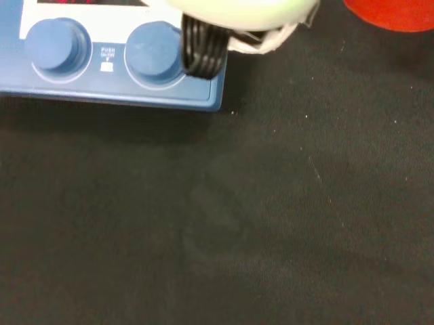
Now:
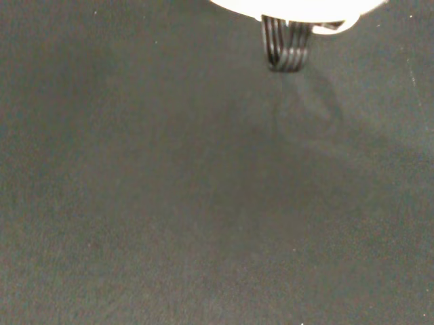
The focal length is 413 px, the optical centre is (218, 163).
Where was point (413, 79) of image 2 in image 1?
[318, 176]
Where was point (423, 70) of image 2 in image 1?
[326, 165]
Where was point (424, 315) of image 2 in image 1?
out of view
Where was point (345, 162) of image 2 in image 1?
[261, 274]
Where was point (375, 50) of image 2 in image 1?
[275, 154]
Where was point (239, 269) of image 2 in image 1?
out of view
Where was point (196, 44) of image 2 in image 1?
[98, 175]
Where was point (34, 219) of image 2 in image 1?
out of view
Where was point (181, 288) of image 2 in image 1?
out of view
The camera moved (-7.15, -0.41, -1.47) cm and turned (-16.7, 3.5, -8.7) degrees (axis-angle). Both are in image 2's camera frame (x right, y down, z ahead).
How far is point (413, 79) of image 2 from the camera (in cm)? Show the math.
Same point in image 1: (318, 176)
Lens distortion: small
With the camera's turn undone = (318, 176) rotated by (16.7, -3.5, 8.7) degrees = (300, 68)
Disparity in x = 300 - 413 = -113 px
Pixels from centre = 300 - 218 = 82 px
Depth = (focal length * move right - pixels from centre * move ahead) / disparity = (413 * (-7.15) - 82 * (-1.47)) / (-113) = (-2952.95 - (-120.54)) / (-113) = -2832.41 / (-113) = 25.1 cm
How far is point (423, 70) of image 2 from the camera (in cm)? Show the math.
Same point in image 1: (326, 165)
Lens distortion: small
With the camera's turn undone = (326, 165) rotated by (16.7, -3.5, 8.7) degrees = (311, 58)
Disparity in x = 311 - 423 = -112 px
Pixels from centre = 311 - 218 = 93 px
Depth = (focal length * move right - pixels from centre * move ahead) / disparity = (413 * (-7.15) - 93 * (-1.47)) / (-112) = (-2952.95 - (-136.71)) / (-112) = -2816.24 / (-112) = 25.1 cm
